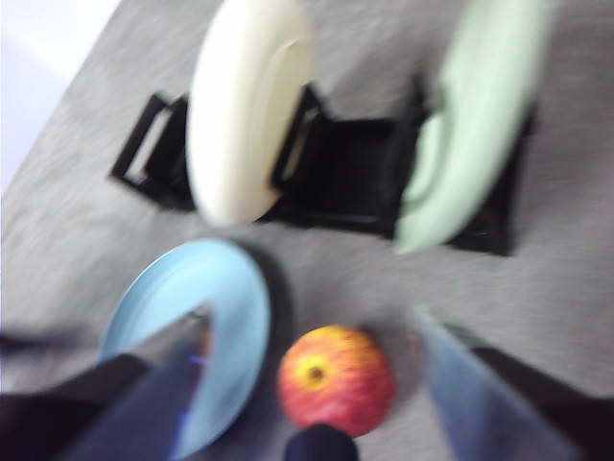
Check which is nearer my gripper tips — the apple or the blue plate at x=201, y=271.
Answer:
apple
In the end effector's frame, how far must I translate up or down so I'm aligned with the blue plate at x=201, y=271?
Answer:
down 0.129 m
